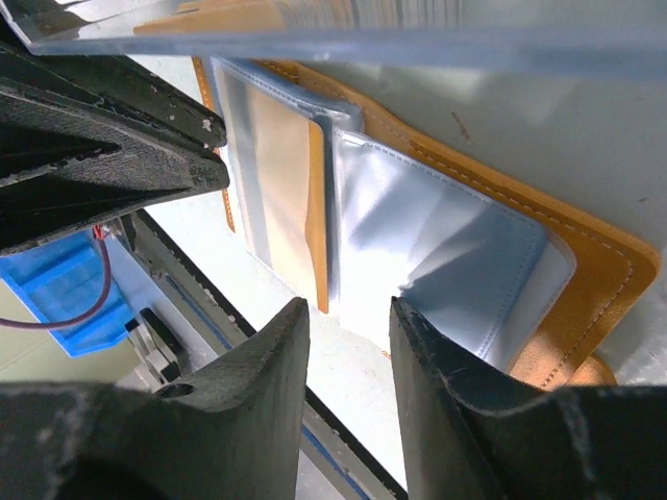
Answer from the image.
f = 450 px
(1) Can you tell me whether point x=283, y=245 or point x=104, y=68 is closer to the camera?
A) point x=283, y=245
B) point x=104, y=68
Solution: B
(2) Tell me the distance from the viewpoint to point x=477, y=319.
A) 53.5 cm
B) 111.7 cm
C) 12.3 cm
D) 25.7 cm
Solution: C
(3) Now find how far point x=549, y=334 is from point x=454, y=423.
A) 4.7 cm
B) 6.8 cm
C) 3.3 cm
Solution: B
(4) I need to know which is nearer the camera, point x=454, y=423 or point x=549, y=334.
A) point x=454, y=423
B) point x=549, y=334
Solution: A
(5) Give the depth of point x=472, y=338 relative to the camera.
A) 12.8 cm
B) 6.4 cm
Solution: A
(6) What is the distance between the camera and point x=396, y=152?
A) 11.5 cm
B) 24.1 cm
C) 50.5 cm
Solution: A
